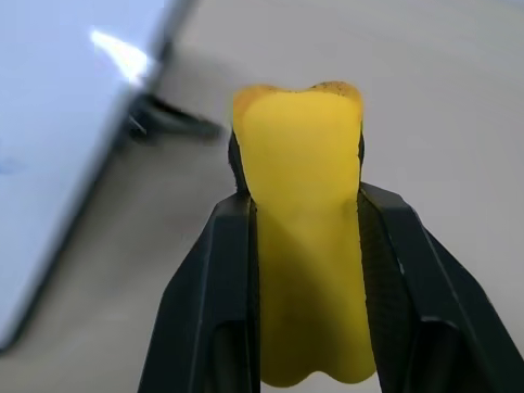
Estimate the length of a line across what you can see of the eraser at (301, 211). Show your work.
True size ≈ 6.0 cm
Opposite edges: (296, 92), (310, 374)
Size in pixels = √((310 - 296)² + (374 - 92)²) = 282 px
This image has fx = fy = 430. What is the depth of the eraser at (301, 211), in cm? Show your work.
Depth = focal length · true size / size in pixels = 430 · 6.0 / 282 = 9.1 cm
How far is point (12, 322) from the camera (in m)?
0.183
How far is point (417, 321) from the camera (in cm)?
6.1
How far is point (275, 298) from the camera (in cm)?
8.9
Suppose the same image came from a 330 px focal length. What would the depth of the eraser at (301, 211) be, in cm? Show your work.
Depth = focal length · true size / size in pixels = 330 · 6.0 / 282 = 7.0 cm
